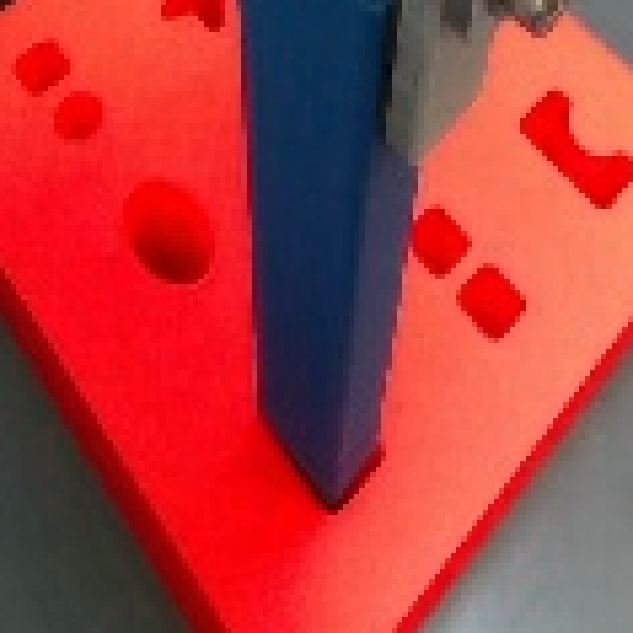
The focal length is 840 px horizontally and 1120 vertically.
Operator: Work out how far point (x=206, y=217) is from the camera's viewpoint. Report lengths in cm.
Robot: 29.0 cm
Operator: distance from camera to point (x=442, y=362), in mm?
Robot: 275 mm
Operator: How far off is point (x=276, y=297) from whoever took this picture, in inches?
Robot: 7.9 in
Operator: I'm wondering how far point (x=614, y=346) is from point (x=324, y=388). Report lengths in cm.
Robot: 13.0 cm
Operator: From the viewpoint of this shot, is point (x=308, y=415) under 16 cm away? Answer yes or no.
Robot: no
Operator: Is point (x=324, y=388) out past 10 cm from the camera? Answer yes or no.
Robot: yes
